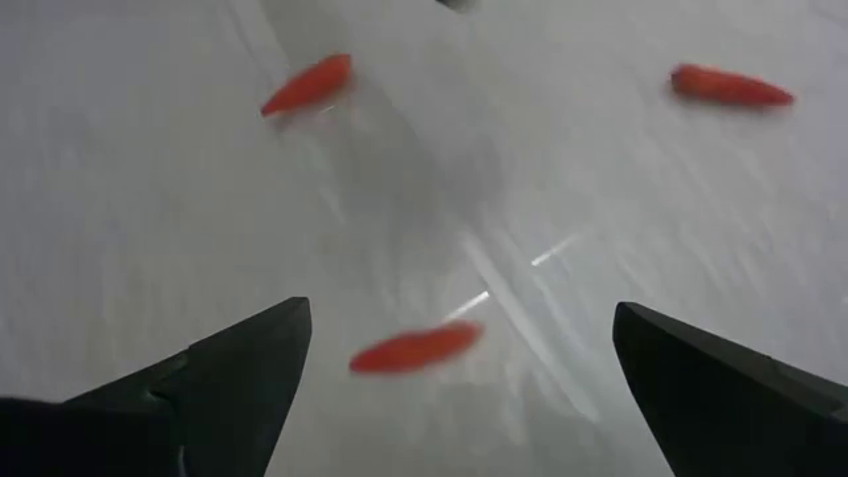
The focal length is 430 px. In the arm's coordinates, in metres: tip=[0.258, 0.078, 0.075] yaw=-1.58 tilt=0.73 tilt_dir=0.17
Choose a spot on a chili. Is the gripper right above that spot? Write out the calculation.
Chili: pixel (416, 347)
Going straight down, the gripper lands at: (478, 350)
Offset right in the picture ≈ -0.027 m
Offset up in the picture ≈ 0.002 m
Picture right, in the arm's axes = (cos(yaw), sin(yaw)) = (cos(-1.58), sin(-1.58)) = (-0.009, -1.000)
Picture up, in the arm's axes = (-sin(yaw), cos(yaw)) = (1.000, -0.009)
Move = offset right * picture right + offset up * picture up = -0.027 * (-0.009, -1.000) + 0.002 * (1.000, -0.009) = (0.002, 0.027) m
New position = tip + move = (0.258, 0.078) + (0.002, 0.027) = (0.260, 0.105) m
Length of the move = sqrt(0.002^2 + 0.027^2) = 0.027 m
Lined up (within 0.02 m)? 0.027 >= 0.02, so no
